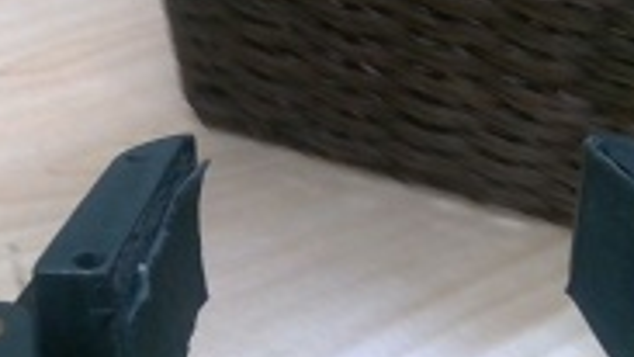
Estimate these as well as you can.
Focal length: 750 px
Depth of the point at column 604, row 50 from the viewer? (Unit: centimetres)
20.0 cm.

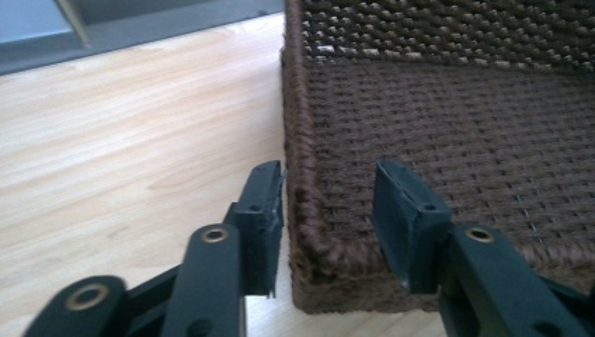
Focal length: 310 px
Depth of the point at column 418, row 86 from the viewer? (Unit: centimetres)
30.5 cm.

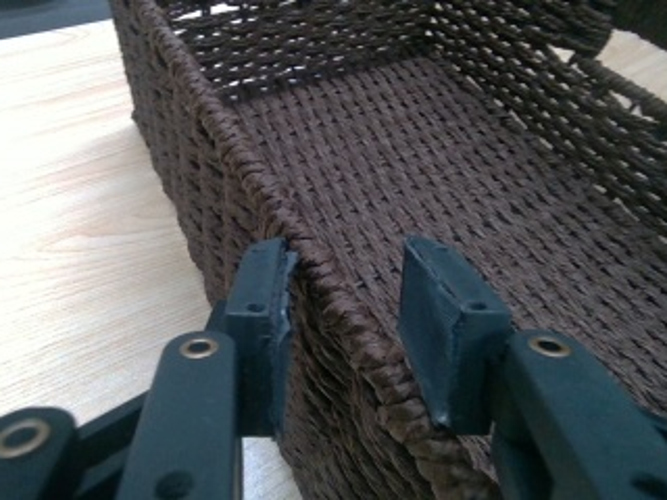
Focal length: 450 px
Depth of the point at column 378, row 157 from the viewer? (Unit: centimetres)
30.7 cm.

